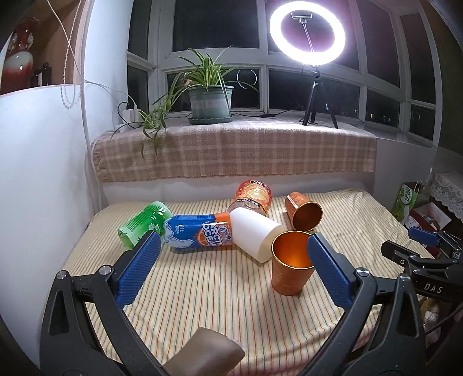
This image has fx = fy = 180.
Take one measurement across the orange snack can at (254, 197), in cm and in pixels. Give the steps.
Physical size ≈ 8.3 cm
Edge pixels: (234, 195), (272, 199)
Apparent size = √((272 − 234)² + (199 − 195)²) = 38 px
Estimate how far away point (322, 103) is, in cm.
111.9
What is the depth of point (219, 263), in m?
0.29
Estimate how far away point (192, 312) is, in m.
0.20
